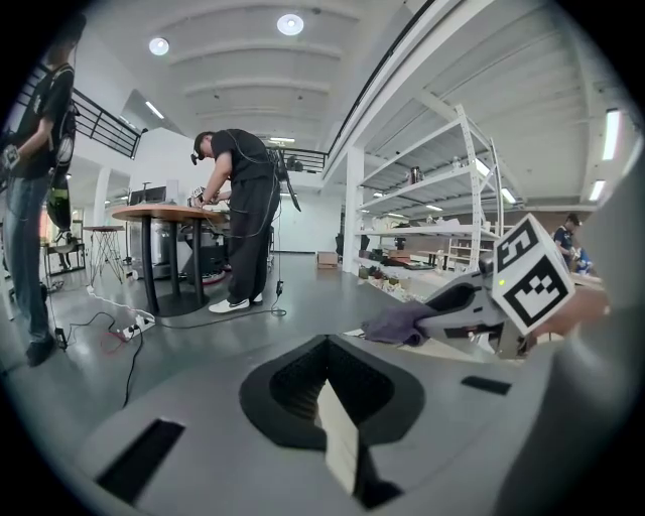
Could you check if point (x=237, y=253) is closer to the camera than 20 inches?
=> Nope
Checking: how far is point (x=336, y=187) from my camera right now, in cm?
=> 477.3 centimetres
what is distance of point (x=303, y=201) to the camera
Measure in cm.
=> 557.9 centimetres
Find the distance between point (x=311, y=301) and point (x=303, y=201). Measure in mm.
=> 4994 millimetres
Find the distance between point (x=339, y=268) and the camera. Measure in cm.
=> 319.5 centimetres
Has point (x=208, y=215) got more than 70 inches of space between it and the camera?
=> Nope
